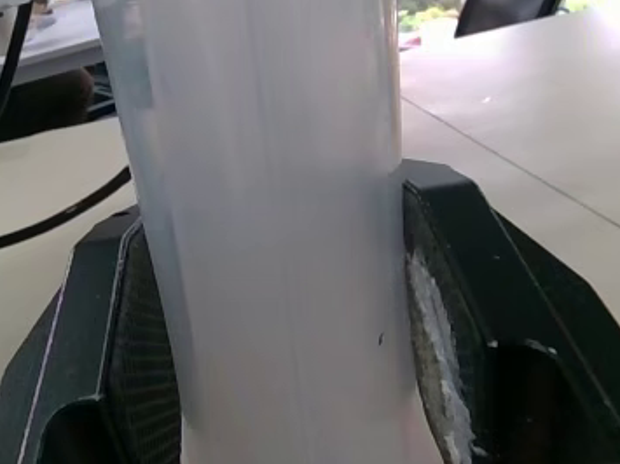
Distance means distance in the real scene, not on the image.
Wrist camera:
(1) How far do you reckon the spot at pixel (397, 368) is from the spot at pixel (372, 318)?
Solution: 0.009 meters
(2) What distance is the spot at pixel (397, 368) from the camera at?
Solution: 0.090 meters
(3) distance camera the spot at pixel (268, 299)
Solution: 0.080 meters
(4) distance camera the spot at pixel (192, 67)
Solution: 0.071 meters
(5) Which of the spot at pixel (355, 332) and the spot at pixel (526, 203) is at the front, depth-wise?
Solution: the spot at pixel (355, 332)
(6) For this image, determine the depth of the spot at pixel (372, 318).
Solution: 0.085 meters
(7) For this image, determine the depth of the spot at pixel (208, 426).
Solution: 0.087 meters
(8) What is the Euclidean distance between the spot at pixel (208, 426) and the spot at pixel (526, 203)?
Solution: 0.368 meters
